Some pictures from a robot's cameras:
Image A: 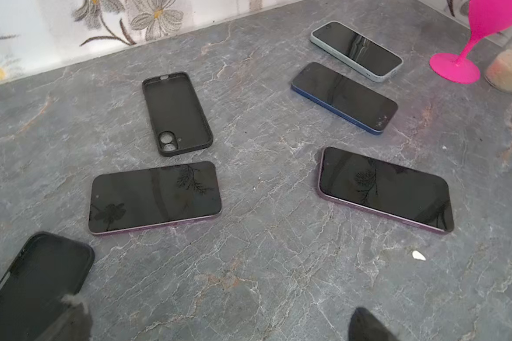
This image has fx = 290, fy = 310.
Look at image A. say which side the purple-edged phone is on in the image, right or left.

left

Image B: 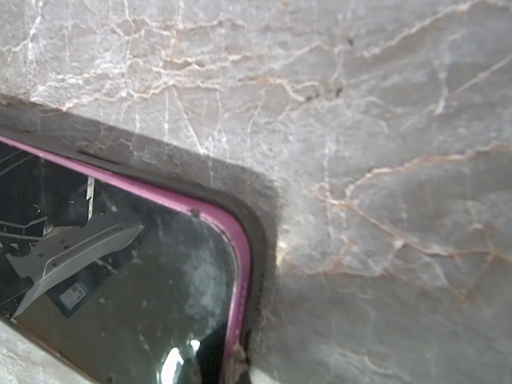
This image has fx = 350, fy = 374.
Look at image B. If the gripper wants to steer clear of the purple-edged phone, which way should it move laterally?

right

